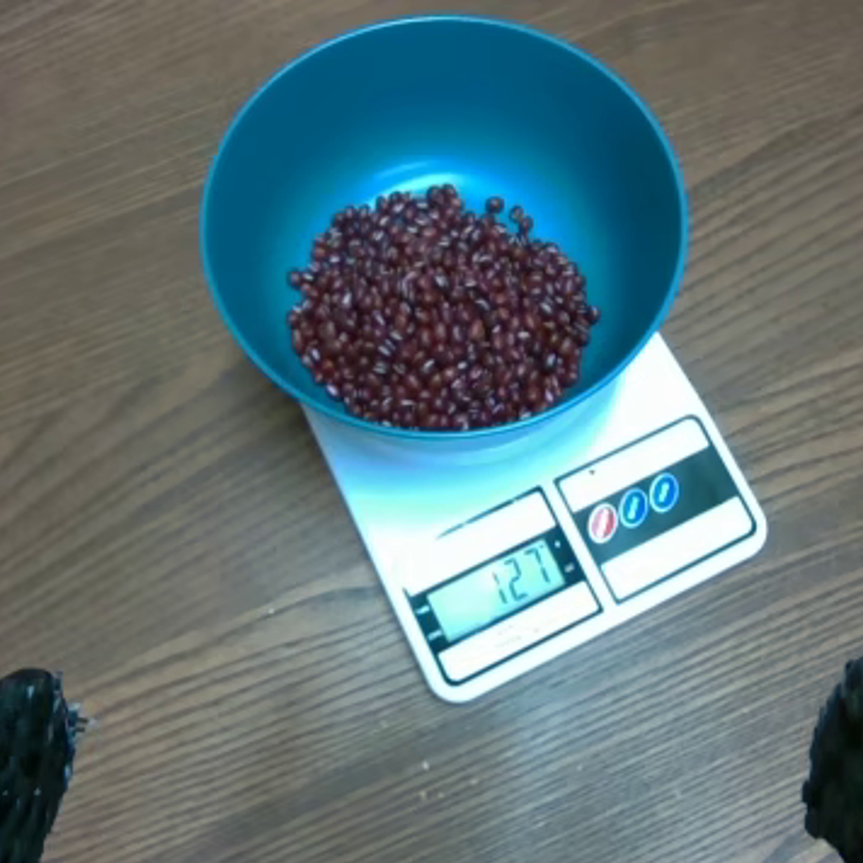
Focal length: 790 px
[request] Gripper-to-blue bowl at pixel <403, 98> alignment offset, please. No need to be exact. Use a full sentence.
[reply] Depth aside, aligning with the blue bowl at pixel <403, 98> needs a move of 0.02 m to the left and 0.06 m up.
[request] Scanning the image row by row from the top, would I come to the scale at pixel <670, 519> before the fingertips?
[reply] Yes.
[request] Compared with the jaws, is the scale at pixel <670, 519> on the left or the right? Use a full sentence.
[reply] The scale at pixel <670, 519> is positioned to the gripper's right.
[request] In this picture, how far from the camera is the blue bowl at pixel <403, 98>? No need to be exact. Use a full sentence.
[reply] The blue bowl at pixel <403, 98> lies at roughly 0.32 m from the camera.
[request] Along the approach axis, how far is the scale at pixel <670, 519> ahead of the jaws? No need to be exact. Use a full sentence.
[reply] Only counting the approach direction, the scale at pixel <670, 519> is forward of the fingertip plane by 0.20 m.
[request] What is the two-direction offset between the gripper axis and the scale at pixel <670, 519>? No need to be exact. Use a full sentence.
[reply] To line the gripper up with the scale at pixel <670, 519> in its own frame, it should move 0.09 m to the right and 0.10 m down.
